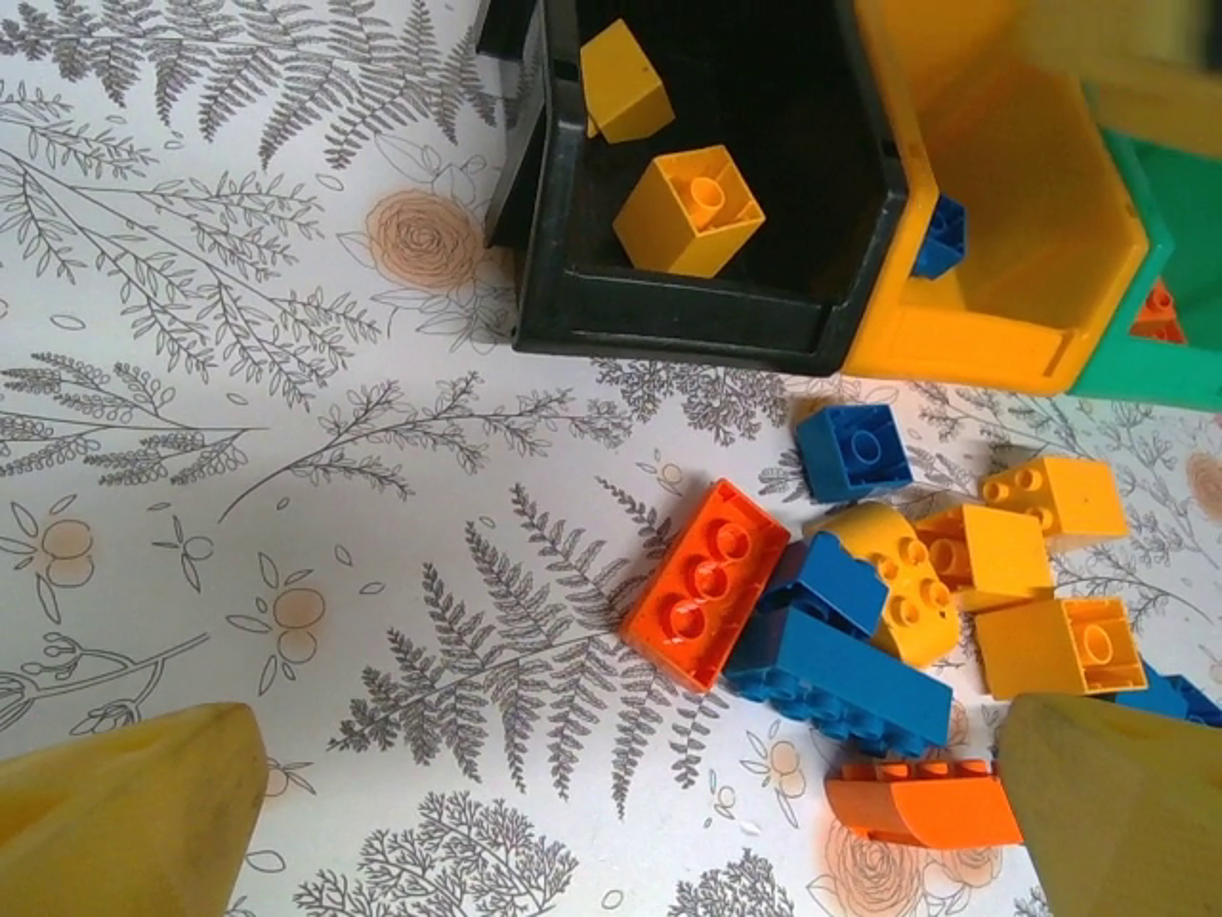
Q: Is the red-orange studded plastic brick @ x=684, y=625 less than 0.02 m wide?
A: no
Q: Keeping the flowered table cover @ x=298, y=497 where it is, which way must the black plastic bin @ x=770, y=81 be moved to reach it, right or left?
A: left
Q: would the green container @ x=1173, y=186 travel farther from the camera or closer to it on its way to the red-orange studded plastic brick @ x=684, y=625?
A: closer
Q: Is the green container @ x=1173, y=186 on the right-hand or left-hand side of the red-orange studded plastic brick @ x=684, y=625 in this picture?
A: right
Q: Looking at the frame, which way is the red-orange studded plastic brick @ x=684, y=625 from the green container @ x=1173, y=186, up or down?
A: down
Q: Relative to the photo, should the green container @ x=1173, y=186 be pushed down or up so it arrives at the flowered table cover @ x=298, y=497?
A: down
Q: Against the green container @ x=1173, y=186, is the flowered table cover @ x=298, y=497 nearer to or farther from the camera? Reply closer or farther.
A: closer
